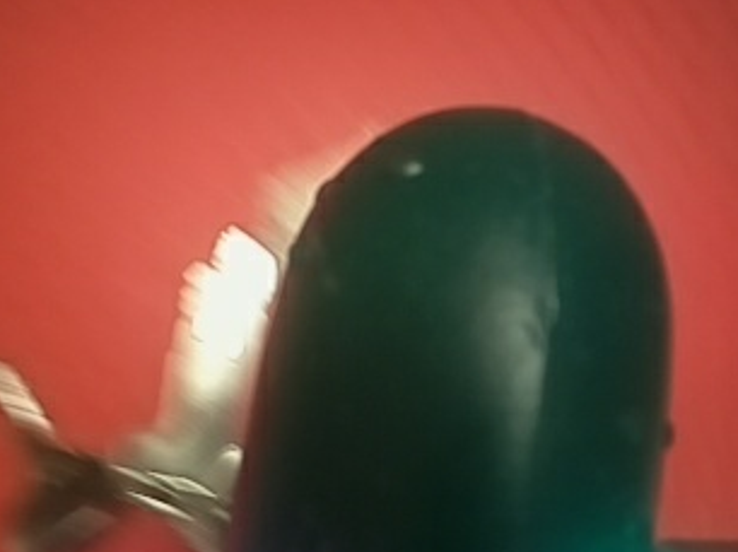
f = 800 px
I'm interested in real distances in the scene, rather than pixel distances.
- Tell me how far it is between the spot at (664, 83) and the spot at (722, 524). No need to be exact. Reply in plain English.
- About 107mm.
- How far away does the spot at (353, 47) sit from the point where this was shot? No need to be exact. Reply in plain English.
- The camera is 192mm from the spot at (353, 47).
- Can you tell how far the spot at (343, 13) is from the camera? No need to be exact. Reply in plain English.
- 193mm or so.
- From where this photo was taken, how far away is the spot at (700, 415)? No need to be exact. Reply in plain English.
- Estimated at 187mm.
